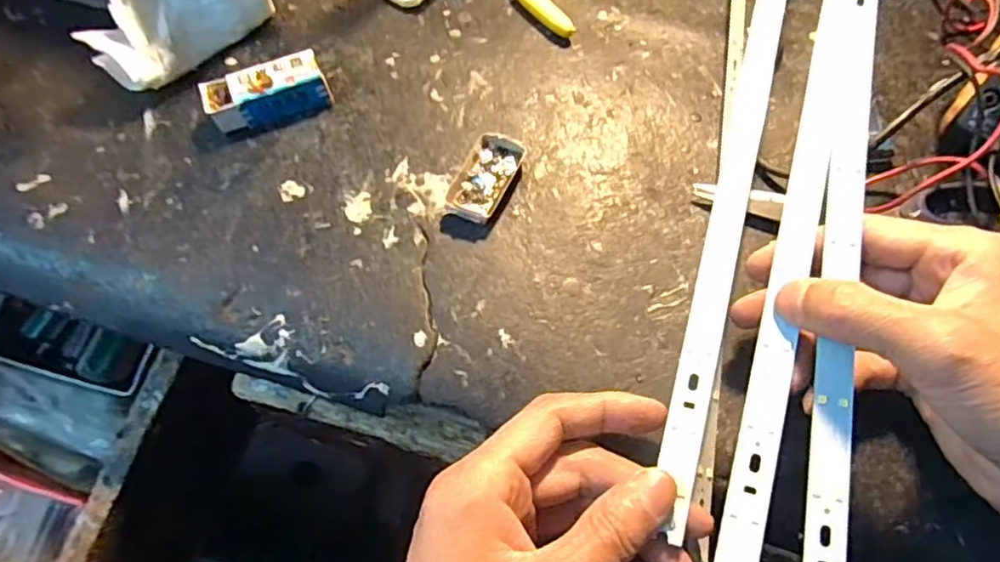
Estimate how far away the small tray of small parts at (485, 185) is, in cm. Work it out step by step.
Opposite edges: (507, 136), (462, 220)
Actual size ≈ 4.9 cm
Apparent size = √((507 - 462)² + (220 - 136)²) = 95 px
Focal length ≈ 620 px
Depth = focal length × actual size / apparent size = 620 × 4.9 / 95 = 32.0 cm
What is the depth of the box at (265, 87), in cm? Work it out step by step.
Opposite edges: (205, 114), (325, 76)
Actual size ≈ 6.8 cm
Apparent size = √((325 - 205)² + (114 - 76)²) = 126 px
Depth = focal length × actual size / apparent size = 620 × 6.8 / 126 = 33.5 cm
